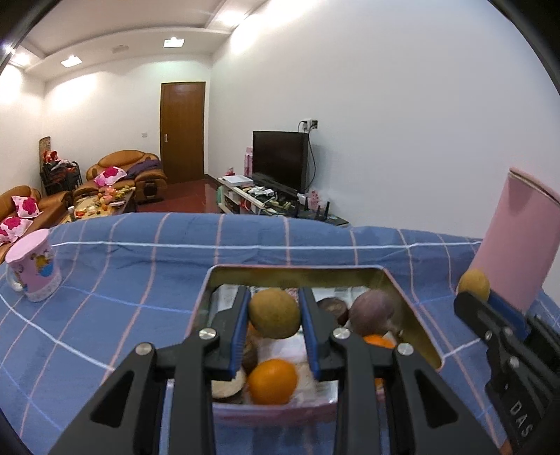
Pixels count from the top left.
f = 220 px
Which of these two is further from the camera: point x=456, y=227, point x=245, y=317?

point x=456, y=227

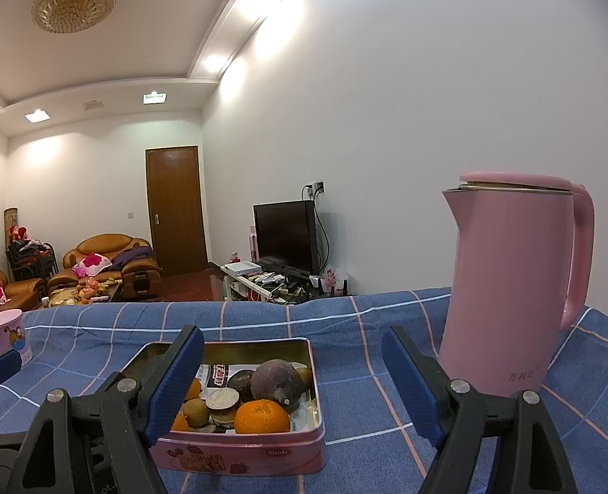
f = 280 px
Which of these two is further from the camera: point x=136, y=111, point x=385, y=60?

point x=136, y=111

